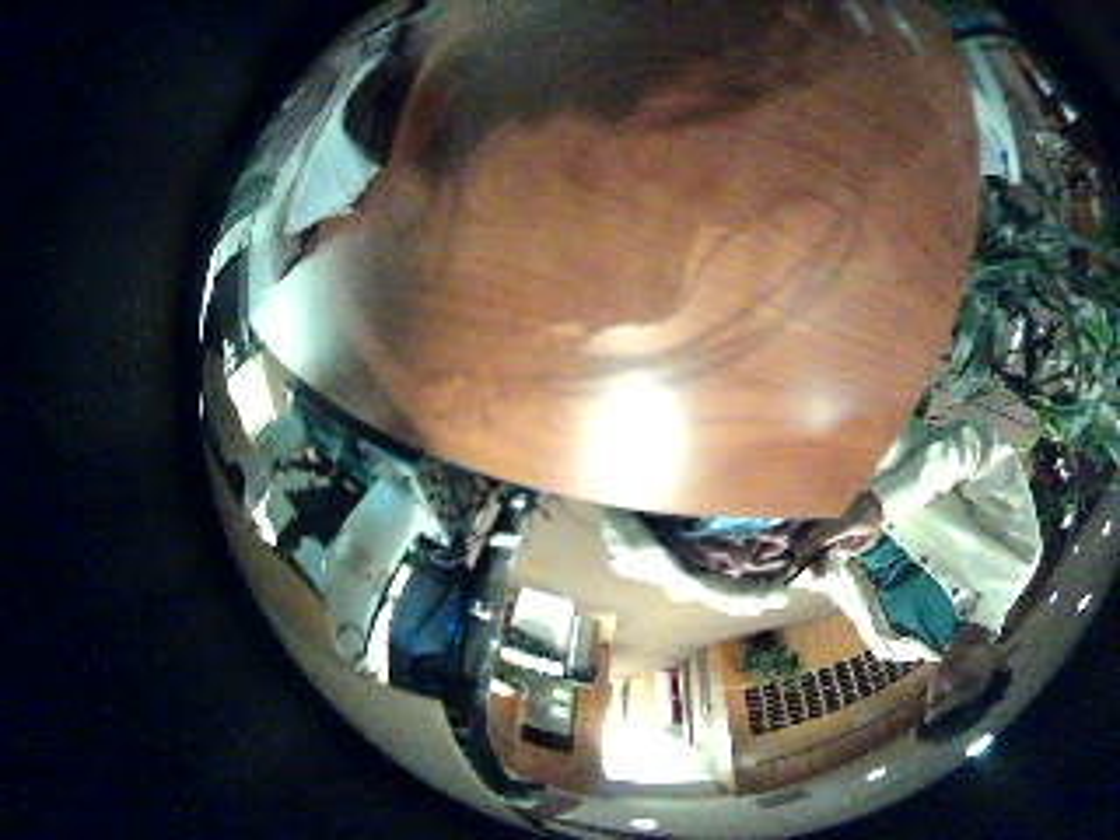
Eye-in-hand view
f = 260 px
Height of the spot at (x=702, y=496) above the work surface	0.0 cm.
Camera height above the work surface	11.8 cm.
